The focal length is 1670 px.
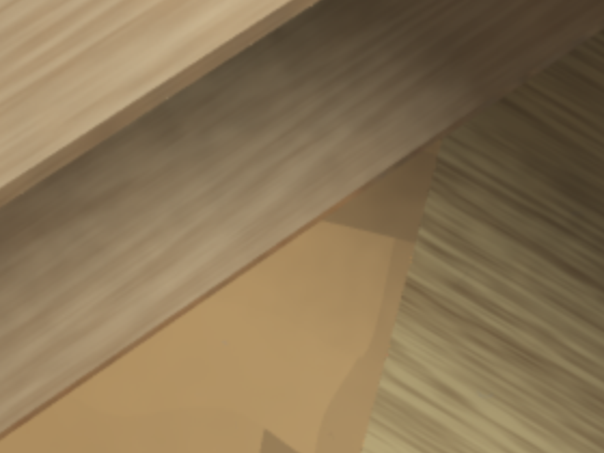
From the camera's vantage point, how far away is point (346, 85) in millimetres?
699

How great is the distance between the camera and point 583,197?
69.7cm

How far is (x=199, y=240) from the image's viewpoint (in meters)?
0.68

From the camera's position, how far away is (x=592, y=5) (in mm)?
704
